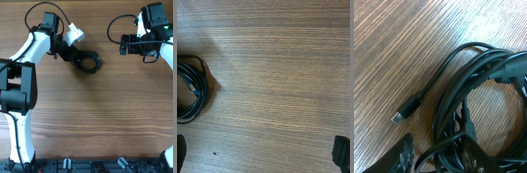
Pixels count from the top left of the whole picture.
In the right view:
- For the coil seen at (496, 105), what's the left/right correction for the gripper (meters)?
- Roughly 0.052 m to the right.
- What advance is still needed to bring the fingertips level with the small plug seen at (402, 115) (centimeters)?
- Roughly 2.0 cm.
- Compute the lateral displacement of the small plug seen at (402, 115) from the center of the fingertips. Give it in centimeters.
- Approximately 2.6 cm to the left.
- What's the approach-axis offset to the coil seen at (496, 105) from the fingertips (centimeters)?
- Roughly 4.7 cm.
